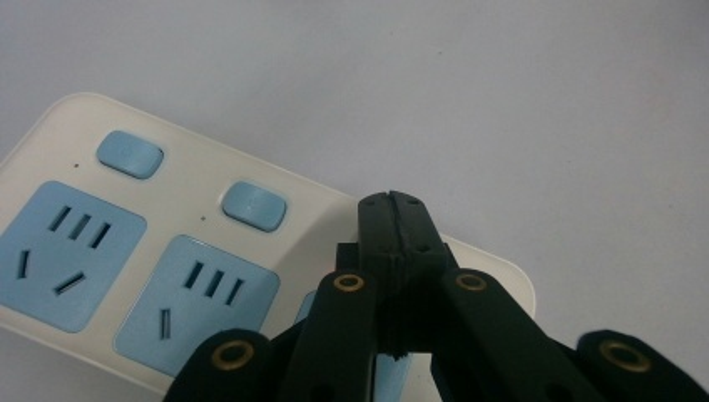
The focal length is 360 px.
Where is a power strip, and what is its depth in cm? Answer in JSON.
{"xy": [171, 238], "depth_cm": 10.6}
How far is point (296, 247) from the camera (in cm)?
11.0
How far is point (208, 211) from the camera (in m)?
0.110
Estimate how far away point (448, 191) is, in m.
0.153
